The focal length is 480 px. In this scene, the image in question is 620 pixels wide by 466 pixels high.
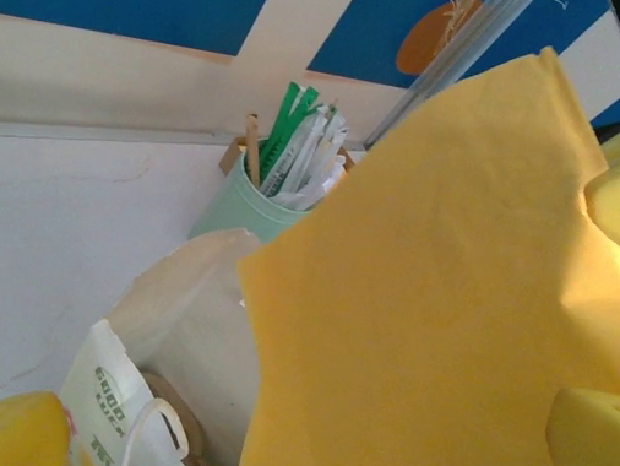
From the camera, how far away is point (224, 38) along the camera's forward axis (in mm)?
622

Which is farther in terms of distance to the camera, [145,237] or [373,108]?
[373,108]

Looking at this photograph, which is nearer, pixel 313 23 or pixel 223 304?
pixel 223 304

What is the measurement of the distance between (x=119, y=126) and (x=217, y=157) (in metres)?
0.14

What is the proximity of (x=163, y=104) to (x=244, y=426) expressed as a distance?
0.47 metres

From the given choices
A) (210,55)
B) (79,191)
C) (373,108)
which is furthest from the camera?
(373,108)

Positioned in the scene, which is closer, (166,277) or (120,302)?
(120,302)

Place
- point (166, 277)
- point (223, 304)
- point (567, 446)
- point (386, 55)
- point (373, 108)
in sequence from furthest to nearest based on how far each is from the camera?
point (373, 108), point (386, 55), point (223, 304), point (166, 277), point (567, 446)

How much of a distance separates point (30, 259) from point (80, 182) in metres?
0.12

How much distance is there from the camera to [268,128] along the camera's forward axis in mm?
822

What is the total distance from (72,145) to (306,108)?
299 mm

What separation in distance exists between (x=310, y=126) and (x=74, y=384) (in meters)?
0.35

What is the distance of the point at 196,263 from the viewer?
0.987ft

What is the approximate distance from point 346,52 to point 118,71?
340mm

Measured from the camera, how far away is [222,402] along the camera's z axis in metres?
0.40

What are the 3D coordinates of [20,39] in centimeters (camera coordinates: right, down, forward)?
(-31.0, -20.6, 50.4)

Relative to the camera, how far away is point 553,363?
117mm

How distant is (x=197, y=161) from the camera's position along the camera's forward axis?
2.256ft

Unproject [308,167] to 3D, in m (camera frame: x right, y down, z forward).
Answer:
(-0.002, -0.072, 0.529)

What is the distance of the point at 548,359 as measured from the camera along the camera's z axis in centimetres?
11.8

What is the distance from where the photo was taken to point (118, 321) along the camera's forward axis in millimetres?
254

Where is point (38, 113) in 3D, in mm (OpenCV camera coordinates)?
(-339, -149, 590)

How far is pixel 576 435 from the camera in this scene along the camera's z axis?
86 millimetres
